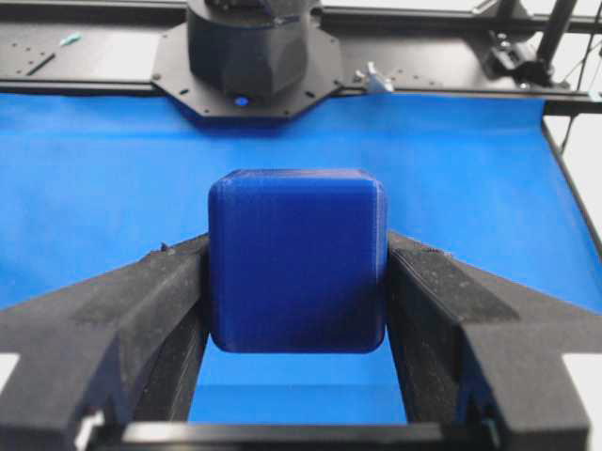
**Please compare point [164, 190] and point [356, 262] and say which is nearer to the camera.**
Point [356, 262]

**depth check: point [365, 284] beyond the black metal frame rail at [94, 16]? Answer yes or no.**
No

**Say whether point [532, 94] sits closer to the lens than point [23, 201] does. Answer yes or no.**
No

**Which one is closer to the lens, point [113, 28] or point [198, 151], in this image?**
Point [198, 151]

